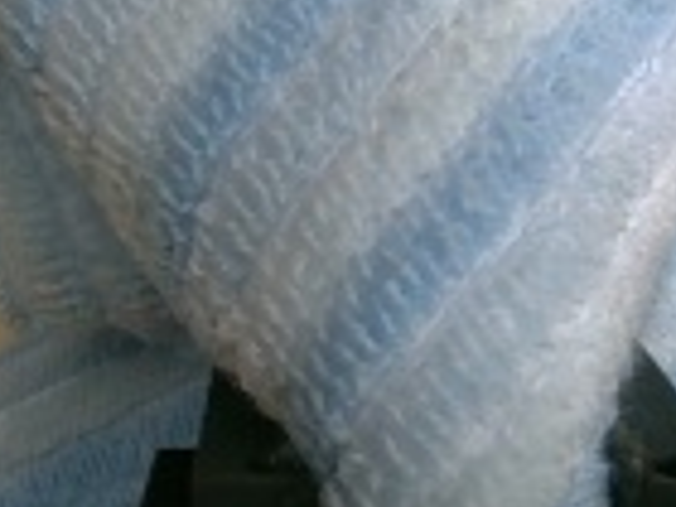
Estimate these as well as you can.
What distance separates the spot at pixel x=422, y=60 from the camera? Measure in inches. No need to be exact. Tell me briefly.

Depth: 3in.

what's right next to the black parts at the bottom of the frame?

the striped fabric

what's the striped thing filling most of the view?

It's a textured, woven-looking cloth, possibly a towel.

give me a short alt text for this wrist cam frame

Blurry close-up of blue and white striped fabric with dark gripper parts at the bottom edge.

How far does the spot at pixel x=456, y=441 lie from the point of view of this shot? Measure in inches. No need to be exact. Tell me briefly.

About 3in.

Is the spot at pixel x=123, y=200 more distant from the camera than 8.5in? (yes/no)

No.

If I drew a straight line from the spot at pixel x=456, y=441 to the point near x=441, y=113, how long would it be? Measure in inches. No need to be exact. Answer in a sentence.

It's about 1in.

